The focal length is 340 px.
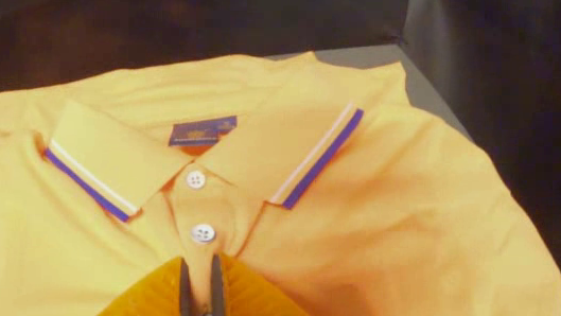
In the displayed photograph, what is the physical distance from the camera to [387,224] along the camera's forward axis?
0.150 meters

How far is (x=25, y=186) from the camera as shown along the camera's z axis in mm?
148

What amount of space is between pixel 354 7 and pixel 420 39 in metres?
0.145

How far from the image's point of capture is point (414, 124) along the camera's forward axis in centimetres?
17.9

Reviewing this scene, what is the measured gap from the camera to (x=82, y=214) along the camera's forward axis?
0.146 m

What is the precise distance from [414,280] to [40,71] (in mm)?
685

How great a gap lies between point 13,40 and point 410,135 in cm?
63.0

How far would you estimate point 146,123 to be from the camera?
0.619 feet

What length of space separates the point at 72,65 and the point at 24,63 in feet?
0.323

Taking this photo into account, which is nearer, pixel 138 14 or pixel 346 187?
pixel 346 187

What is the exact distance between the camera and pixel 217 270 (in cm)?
12.7

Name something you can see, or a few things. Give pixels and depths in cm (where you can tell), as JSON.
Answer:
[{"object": "folded polo shirt", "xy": [249, 216], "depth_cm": 15.1}, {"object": "button placket", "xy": [197, 206]}, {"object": "small blue neck label", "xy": [203, 132]}]

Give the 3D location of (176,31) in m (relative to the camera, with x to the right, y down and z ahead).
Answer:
(-0.181, -0.263, 0.558)

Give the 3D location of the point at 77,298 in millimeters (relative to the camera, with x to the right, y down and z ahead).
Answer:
(-85, 76, 121)

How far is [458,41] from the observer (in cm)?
48.7

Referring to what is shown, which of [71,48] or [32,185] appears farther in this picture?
[71,48]

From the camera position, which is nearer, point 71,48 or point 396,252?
point 396,252

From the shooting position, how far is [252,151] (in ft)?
0.525
